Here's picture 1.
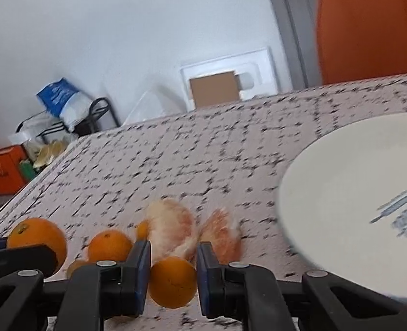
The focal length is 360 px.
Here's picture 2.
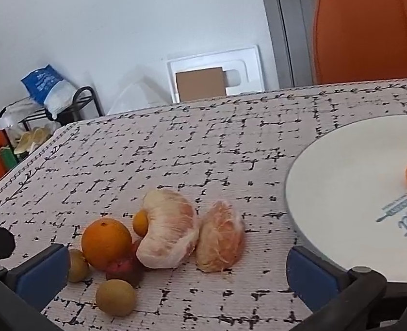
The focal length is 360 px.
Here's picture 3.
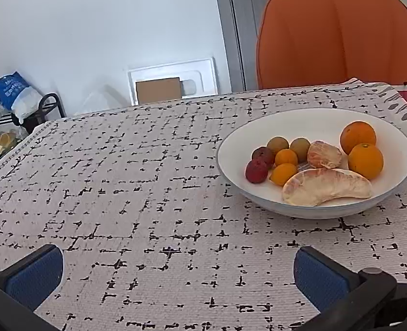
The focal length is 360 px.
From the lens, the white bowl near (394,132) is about 35 cm away.
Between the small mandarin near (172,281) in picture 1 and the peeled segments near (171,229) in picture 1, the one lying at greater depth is the peeled segments.
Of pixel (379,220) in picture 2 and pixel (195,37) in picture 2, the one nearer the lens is pixel (379,220) in picture 2.
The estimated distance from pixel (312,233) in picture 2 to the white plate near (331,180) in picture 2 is 8 cm.
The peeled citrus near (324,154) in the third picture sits 35 cm from the camera.
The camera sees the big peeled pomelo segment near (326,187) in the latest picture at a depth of 32 cm.
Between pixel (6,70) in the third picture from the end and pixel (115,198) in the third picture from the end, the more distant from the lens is pixel (6,70) in the third picture from the end.
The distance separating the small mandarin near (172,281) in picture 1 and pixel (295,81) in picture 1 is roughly 170 cm.
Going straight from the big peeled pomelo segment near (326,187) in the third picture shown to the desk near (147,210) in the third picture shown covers 18 cm.
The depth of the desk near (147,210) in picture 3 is 37 cm.
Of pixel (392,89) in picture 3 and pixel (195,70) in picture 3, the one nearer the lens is pixel (392,89) in picture 3.
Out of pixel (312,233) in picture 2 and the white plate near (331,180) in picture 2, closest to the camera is pixel (312,233) in picture 2.
